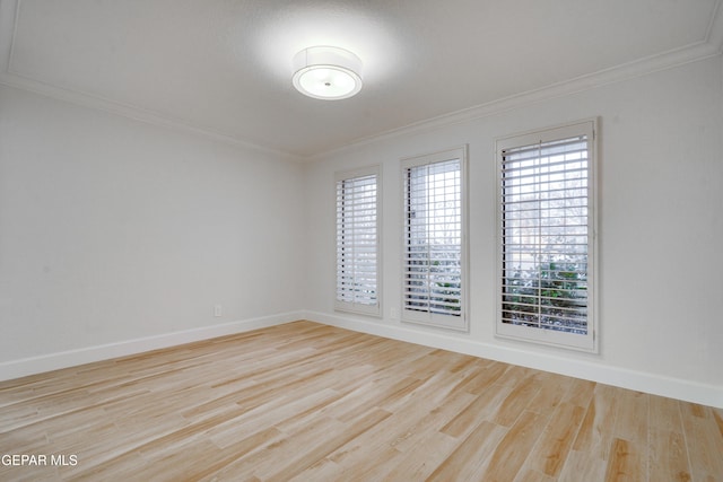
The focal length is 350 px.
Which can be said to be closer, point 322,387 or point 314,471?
point 314,471

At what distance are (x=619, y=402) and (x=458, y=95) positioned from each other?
2860 mm

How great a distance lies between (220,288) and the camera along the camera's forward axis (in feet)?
14.6

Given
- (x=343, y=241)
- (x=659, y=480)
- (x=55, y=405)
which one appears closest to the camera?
(x=659, y=480)

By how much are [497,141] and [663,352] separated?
225cm

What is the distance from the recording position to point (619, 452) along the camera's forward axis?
1.92 m

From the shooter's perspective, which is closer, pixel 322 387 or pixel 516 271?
pixel 322 387

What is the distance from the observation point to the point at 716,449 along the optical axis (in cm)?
193

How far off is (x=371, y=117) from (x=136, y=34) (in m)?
2.24

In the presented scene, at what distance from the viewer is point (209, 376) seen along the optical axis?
9.91ft

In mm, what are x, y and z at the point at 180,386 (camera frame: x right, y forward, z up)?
(-1463, 2795, -1176)

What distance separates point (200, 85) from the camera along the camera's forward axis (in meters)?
3.12

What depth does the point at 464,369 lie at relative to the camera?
3.21m

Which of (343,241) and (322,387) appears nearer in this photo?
(322,387)

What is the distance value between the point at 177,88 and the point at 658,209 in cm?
419

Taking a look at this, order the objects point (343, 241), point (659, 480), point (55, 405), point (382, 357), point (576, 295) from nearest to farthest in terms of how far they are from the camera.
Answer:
point (659, 480) → point (55, 405) → point (576, 295) → point (382, 357) → point (343, 241)

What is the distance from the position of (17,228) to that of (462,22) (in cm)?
393

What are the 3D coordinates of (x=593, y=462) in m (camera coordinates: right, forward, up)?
(1.22, 1.83, -1.17)

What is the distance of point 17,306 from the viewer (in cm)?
299

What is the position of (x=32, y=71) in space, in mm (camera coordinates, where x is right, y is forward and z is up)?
(-2731, 2873, 1405)

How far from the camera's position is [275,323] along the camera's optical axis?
504 cm

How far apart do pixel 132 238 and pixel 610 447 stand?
435 centimetres

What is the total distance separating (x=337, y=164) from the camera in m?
5.10
